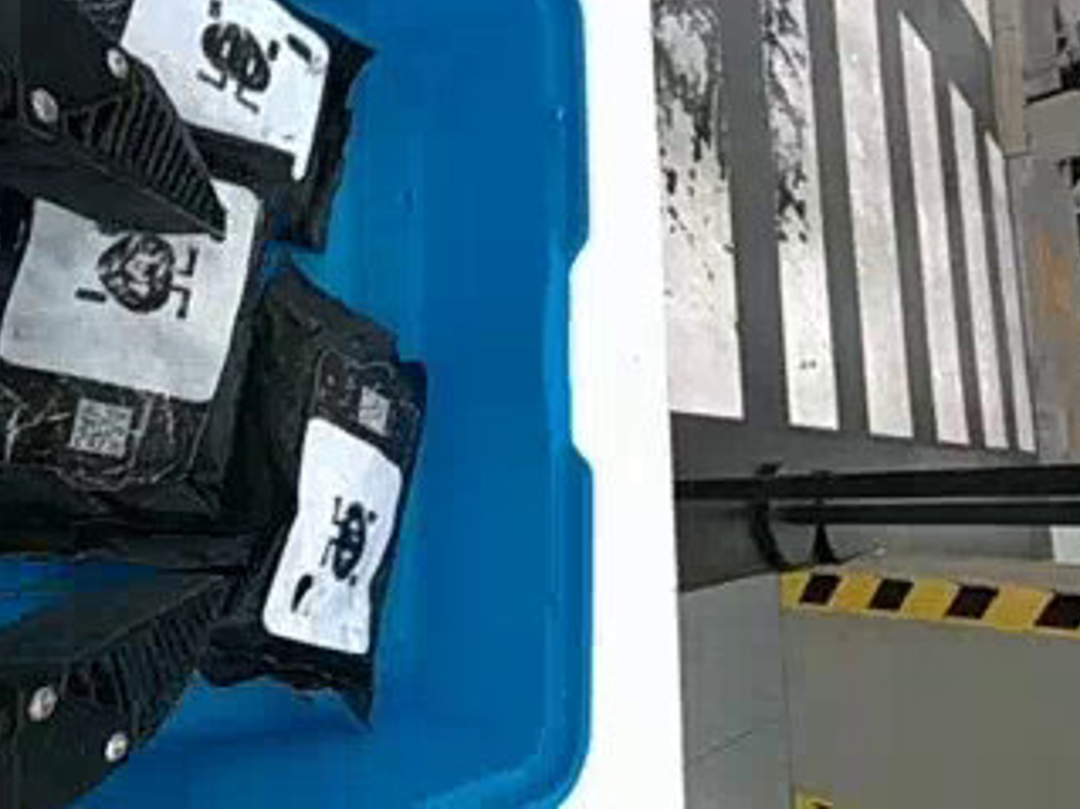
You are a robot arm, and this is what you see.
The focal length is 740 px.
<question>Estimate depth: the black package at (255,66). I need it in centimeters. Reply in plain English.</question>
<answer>The distance from the camera to the black package at (255,66) is 22.3 cm.</answer>
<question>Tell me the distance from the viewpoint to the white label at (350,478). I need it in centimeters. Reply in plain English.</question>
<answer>The white label at (350,478) lies at roughly 24.2 cm from the camera.</answer>
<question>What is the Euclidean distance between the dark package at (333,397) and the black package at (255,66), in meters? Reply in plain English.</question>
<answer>Between the dark package at (333,397) and the black package at (255,66), the distance is 0.104 m.</answer>
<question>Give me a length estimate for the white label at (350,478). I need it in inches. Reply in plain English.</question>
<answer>Lengthwise, the white label at (350,478) comes in at around 2.6 in.</answer>
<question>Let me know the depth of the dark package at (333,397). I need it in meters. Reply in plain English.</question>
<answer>Relative to the camera, the dark package at (333,397) sits at a depth of 0.238 m.</answer>
